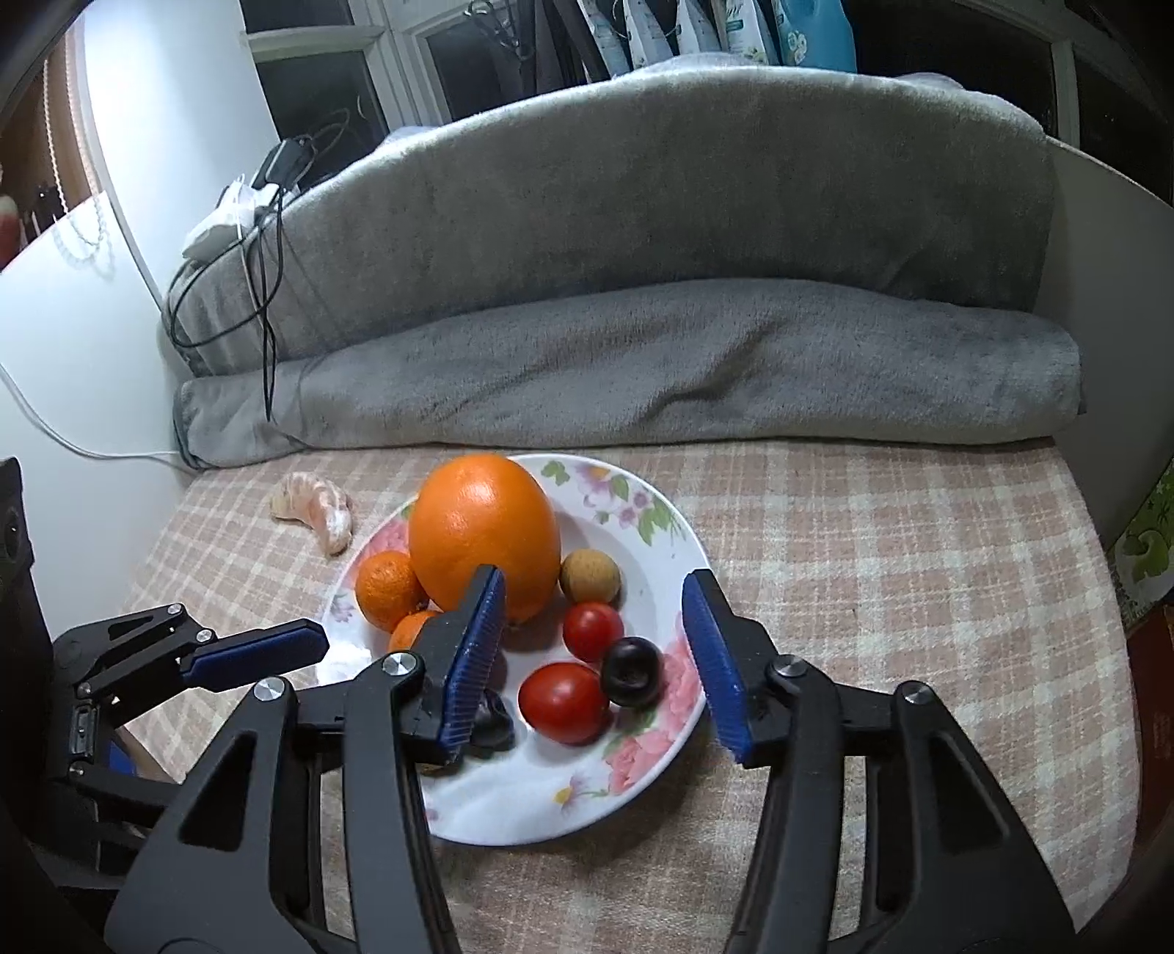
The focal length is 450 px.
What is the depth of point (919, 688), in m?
0.063
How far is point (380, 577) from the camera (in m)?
0.175
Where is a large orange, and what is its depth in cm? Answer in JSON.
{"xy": [478, 508], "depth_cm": 16.7}
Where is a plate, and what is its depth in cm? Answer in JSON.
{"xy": [540, 789], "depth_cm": 12.7}
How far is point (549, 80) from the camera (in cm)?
75.2
